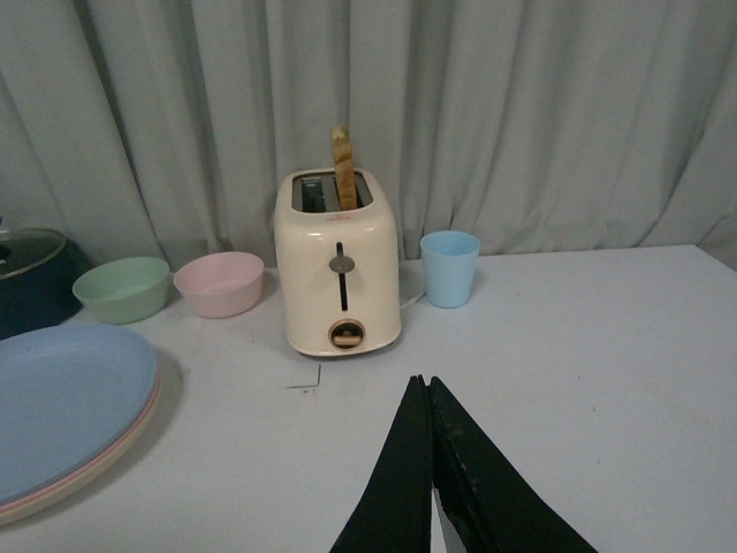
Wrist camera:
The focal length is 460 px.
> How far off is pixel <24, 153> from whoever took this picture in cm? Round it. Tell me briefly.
Around 58 centimetres.
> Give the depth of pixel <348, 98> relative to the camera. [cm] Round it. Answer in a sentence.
I'd estimate 59 centimetres.
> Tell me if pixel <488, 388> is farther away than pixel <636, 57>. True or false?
False
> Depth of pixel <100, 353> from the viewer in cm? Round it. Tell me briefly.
Estimated at 51 centimetres.
